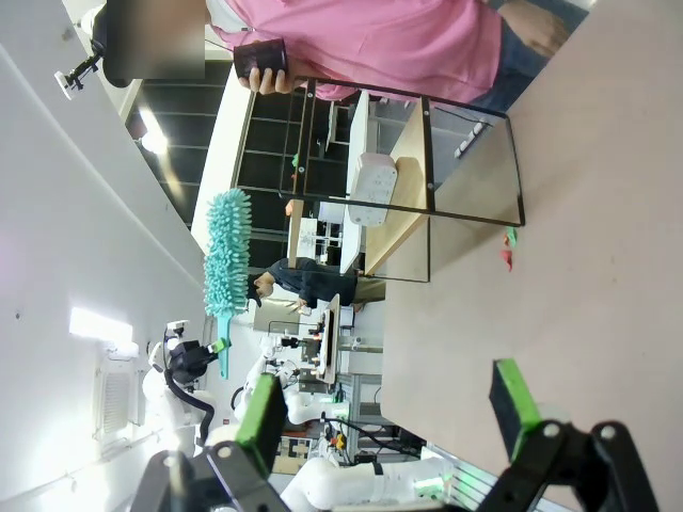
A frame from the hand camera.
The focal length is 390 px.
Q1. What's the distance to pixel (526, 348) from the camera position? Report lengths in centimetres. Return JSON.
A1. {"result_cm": 47.3}

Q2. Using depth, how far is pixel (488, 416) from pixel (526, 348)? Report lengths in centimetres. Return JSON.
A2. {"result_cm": 14.2}

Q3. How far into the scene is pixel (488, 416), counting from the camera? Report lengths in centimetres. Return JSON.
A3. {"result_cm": 54.1}

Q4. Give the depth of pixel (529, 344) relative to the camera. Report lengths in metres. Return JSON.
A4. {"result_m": 0.468}

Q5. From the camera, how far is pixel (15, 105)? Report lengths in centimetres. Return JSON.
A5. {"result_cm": 126.7}

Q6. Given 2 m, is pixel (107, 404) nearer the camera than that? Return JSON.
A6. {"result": false}

